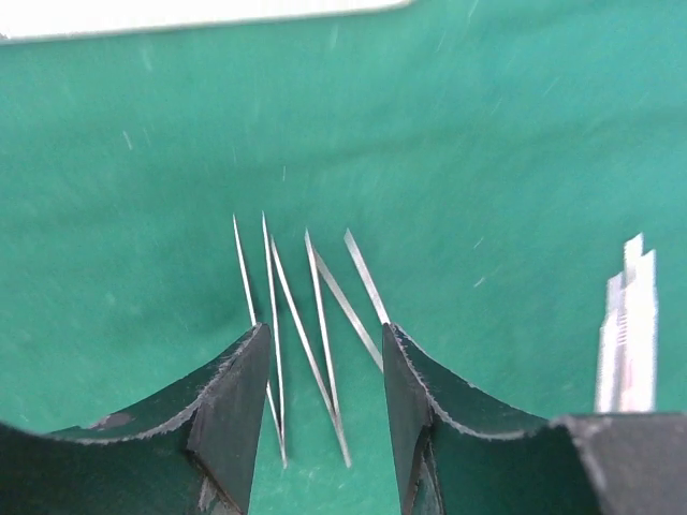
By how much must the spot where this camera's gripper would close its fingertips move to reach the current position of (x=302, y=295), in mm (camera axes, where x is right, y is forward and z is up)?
(-15, 50, 8)

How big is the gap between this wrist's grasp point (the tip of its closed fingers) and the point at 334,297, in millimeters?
54

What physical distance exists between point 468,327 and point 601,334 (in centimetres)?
9.0

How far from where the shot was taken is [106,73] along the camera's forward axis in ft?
0.517

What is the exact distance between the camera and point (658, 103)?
212 mm

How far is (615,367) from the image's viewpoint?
25.7cm

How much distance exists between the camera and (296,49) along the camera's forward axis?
0.169 meters

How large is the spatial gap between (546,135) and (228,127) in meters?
0.150

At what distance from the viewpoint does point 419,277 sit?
209 millimetres

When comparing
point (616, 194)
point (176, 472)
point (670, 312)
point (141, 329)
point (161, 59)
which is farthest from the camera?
point (670, 312)

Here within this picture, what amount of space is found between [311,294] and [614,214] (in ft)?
0.554

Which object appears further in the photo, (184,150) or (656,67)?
(656,67)

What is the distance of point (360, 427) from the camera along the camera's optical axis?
0.228 meters

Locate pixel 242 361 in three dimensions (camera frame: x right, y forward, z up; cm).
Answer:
(-2.8, 10.8, -2.6)

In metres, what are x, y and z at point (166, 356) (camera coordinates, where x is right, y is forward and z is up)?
(-0.085, 0.193, -0.044)

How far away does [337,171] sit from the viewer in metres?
0.186

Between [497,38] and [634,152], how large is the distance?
99 millimetres

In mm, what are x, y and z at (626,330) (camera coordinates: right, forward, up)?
(167, 250, -42)

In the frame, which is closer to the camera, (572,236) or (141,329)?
(141,329)

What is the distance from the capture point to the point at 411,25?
6.93 inches

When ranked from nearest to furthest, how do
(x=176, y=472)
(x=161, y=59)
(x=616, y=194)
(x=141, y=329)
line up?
1. (x=176, y=472)
2. (x=161, y=59)
3. (x=141, y=329)
4. (x=616, y=194)

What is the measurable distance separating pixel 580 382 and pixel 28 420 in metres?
0.294

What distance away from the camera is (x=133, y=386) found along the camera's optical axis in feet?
0.635

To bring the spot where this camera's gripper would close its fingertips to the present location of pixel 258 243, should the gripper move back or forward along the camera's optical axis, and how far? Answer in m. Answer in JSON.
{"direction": "forward", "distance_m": 0.039}

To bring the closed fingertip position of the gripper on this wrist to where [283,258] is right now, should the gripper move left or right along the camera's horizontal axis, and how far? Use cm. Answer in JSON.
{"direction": "left", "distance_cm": 2.2}

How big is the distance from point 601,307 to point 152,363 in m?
0.244

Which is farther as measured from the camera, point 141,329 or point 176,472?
point 141,329
